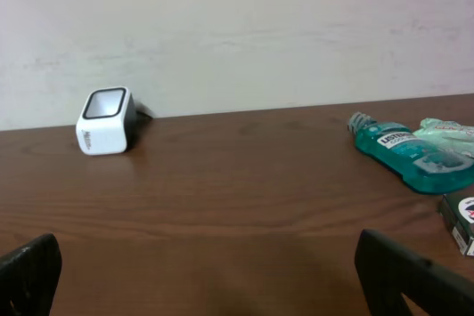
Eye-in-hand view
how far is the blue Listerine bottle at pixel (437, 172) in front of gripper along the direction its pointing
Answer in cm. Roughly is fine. 22 cm
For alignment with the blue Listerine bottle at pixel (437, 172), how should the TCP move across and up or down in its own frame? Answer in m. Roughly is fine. Right: 0.26 m and down: 0.08 m
